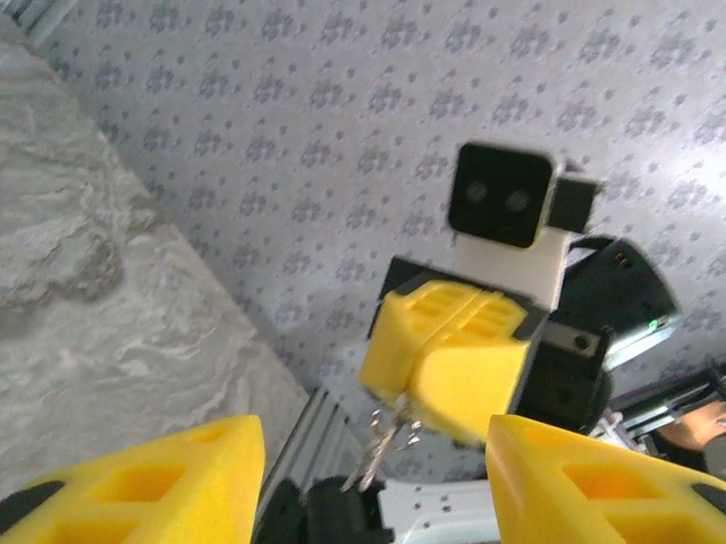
Is the spot at (x=82, y=270) or the spot at (x=191, y=98) the nearer one? Tell me briefly.
The spot at (x=82, y=270) is nearer the lens.
Between the spot at (x=487, y=193) and the spot at (x=77, y=283), how much farther out is the latter? Tell me briefly.
27.8 centimetres.
does the camera sit more than 5 centimetres from the spot at (x=219, y=486)
(yes/no)
Yes
distance the spot at (x=487, y=193) and the spot at (x=617, y=465)
Tell me briefly.
Around 13.9 centimetres, point to point.
what is distance of the spot at (x=617, y=465) to the camera
Tell me briefly.
About 6.9 centimetres from the camera.
Where along the depth axis is the spot at (x=497, y=329), counting from the camera? Tell me briefly.
That's 14.4 centimetres.
The spot at (x=497, y=329) to the spot at (x=191, y=98), how far? Tell me briefly.
approx 67.9 centimetres
